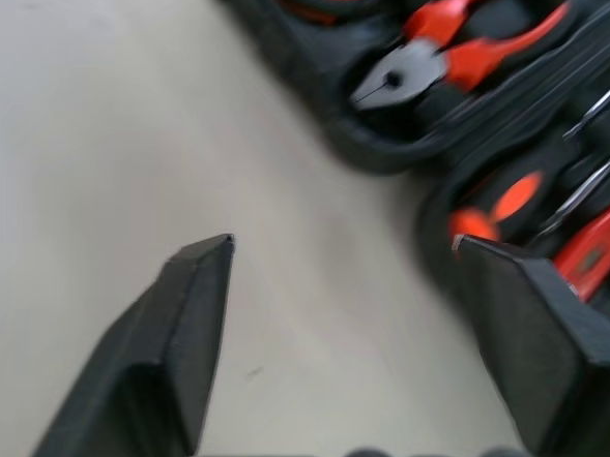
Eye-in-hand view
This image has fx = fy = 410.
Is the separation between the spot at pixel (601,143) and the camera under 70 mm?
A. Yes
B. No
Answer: B.
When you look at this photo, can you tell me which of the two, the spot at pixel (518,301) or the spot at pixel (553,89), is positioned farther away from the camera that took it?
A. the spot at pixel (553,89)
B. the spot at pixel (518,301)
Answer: A.
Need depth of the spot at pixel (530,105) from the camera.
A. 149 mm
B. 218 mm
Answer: A.
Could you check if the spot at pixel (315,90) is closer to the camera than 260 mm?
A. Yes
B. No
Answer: A.
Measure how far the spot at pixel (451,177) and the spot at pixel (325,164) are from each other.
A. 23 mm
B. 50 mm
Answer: B.
